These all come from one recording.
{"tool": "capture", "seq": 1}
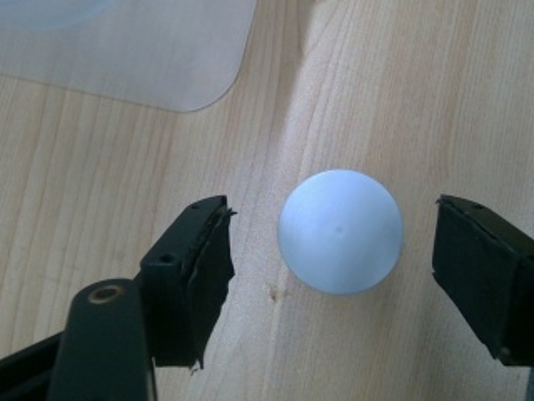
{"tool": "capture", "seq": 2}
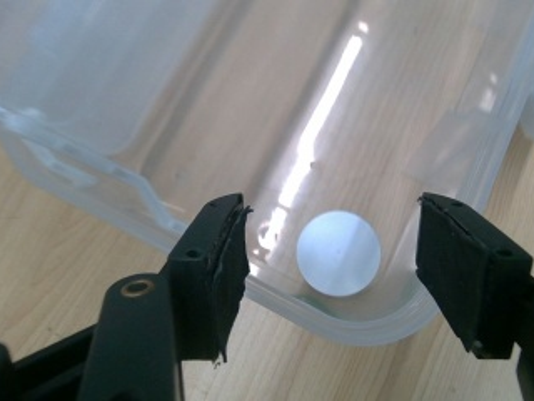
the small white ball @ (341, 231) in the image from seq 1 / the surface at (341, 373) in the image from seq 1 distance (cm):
8.5
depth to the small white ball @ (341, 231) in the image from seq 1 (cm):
11.3
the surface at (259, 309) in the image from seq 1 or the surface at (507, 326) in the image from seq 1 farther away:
surface at (259, 309) in the image from seq 1
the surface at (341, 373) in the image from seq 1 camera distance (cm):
16.2
